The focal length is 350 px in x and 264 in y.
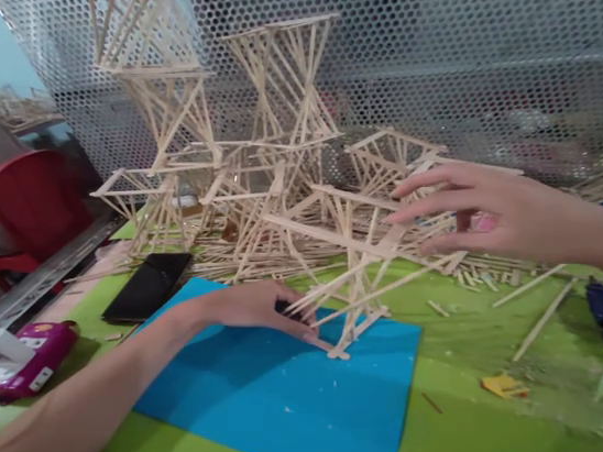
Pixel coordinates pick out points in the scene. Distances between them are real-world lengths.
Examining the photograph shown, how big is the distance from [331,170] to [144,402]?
0.578 meters

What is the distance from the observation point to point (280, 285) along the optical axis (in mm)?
365

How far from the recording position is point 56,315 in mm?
415

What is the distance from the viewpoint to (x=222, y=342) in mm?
359

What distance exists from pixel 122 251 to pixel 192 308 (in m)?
0.298

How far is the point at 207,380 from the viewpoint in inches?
12.17

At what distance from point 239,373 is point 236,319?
70 mm

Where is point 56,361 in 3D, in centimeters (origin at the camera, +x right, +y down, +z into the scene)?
(-26.4, 19.2, 32.8)

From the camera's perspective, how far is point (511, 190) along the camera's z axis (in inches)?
10.02

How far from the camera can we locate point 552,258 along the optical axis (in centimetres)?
24.9

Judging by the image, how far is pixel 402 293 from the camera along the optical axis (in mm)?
432

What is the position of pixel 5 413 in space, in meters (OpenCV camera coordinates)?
(-0.285, 0.238, 0.281)

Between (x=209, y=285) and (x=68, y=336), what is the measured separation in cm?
18.1

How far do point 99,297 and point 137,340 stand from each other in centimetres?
19.3

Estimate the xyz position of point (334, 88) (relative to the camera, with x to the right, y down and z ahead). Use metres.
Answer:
(0.050, -0.294, 0.627)

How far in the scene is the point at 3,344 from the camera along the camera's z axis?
0.943 ft

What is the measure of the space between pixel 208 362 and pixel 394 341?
0.198m

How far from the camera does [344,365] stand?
32.8 cm
